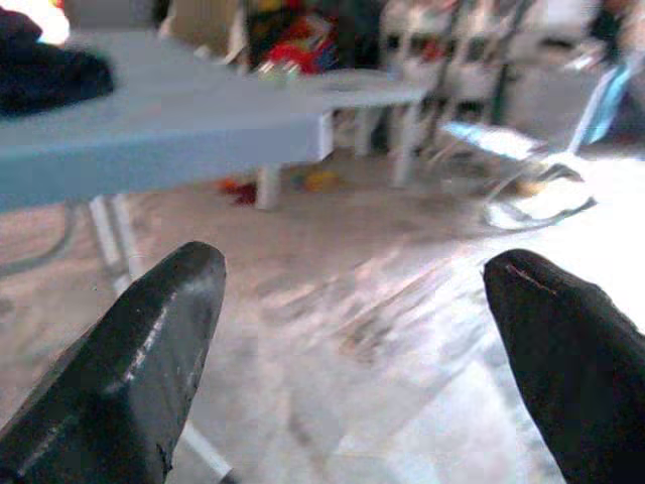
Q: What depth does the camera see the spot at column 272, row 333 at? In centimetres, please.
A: 105.9 centimetres.
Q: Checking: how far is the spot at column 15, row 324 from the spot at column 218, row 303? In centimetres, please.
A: 126.4 centimetres.
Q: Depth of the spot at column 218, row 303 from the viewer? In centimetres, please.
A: 9.9 centimetres.
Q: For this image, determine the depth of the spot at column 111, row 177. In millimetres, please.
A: 296 millimetres.
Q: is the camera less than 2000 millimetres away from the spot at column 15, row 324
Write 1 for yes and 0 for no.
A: 1
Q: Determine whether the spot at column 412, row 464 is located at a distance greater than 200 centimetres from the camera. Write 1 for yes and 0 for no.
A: 0
